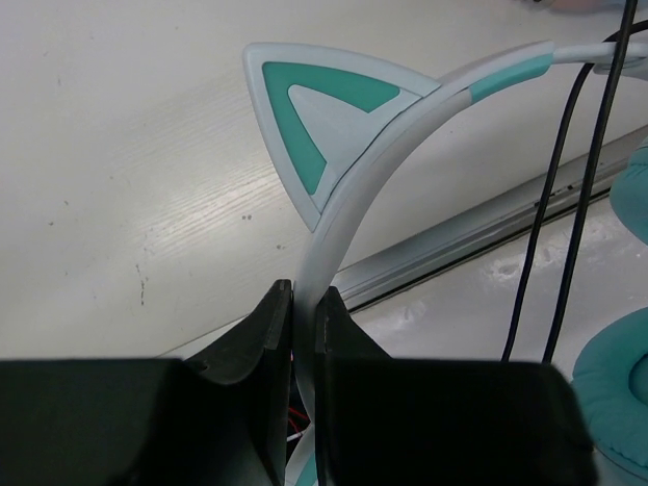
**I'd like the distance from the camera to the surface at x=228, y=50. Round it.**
36 cm

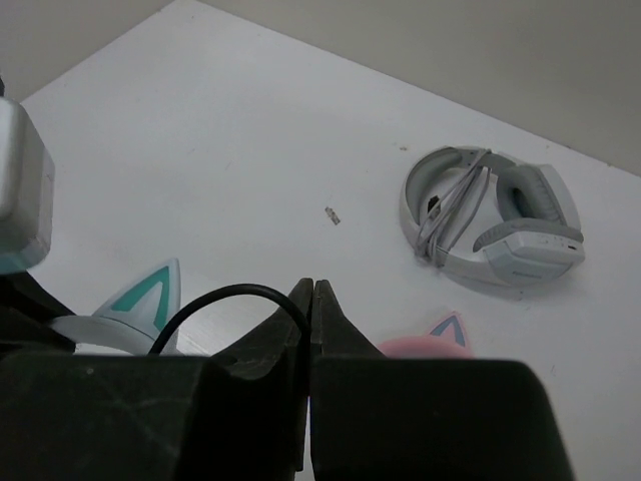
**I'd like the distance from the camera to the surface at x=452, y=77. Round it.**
63 cm

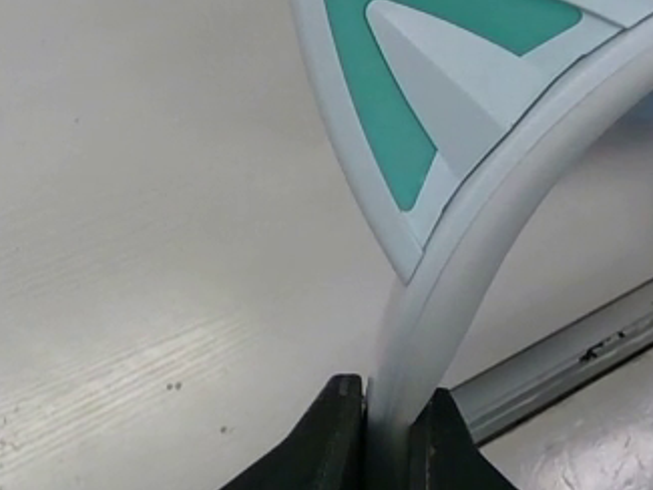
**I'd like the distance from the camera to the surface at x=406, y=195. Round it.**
11 cm

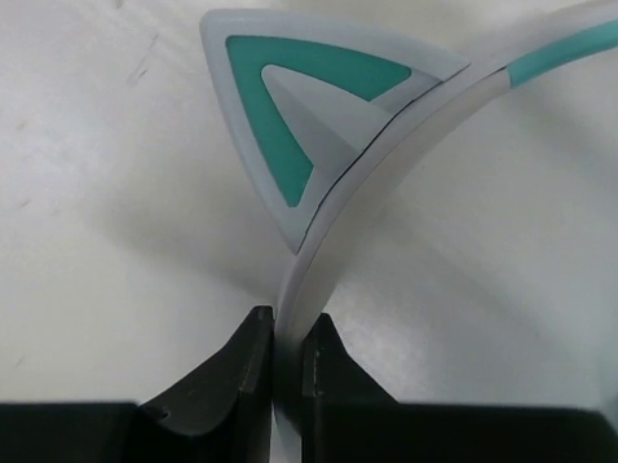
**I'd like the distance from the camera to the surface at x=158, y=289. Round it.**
16 cm

